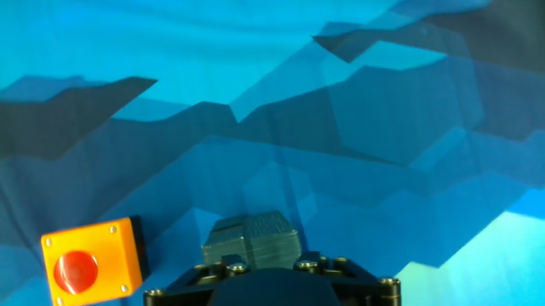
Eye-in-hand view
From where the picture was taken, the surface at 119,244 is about 38 cm away.
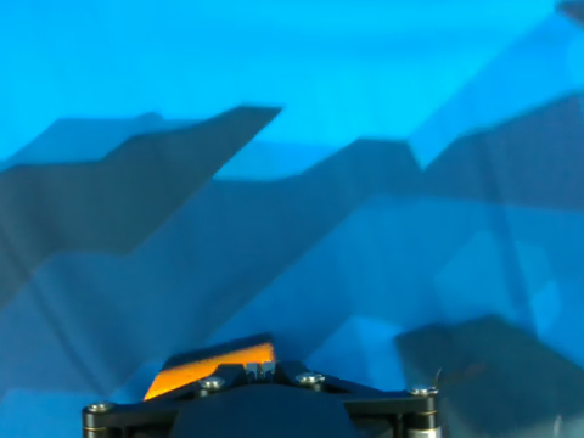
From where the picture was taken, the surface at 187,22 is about 37 cm away.
